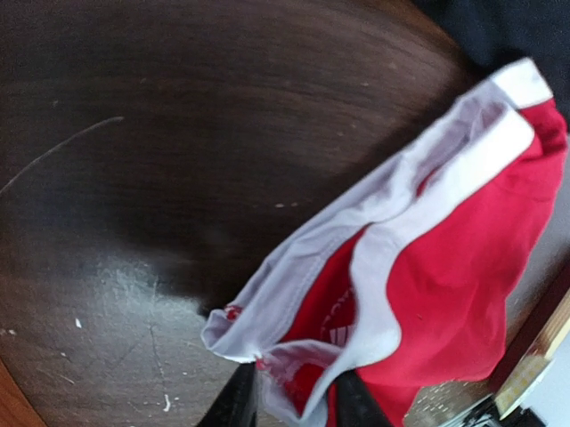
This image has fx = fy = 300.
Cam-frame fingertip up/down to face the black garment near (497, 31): up
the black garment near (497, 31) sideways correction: right 3.3 inches
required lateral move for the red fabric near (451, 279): right
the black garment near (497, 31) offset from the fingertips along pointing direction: 2.1 inches
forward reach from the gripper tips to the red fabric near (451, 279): 1.7 inches
